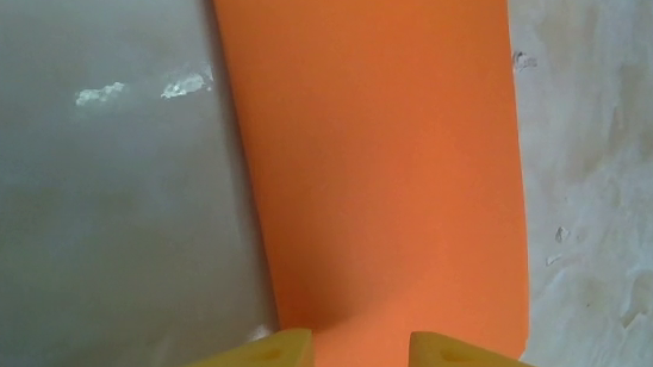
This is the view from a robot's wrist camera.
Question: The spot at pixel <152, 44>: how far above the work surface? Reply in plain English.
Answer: Relative to the work surface, the height of the spot at pixel <152, 44> is 0.0 inches.

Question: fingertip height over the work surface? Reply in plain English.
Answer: The fingertips are 0.8 inches off the work surface.

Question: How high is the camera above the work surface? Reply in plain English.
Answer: The lens's height over the work surface is 3.5 inches.

